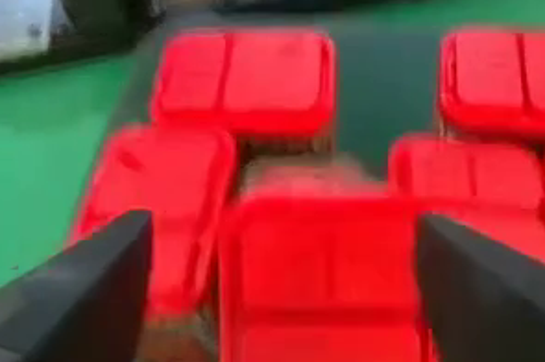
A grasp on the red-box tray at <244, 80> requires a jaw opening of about 6 centimeters.
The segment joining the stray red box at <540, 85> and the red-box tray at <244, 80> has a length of 9 centimeters.
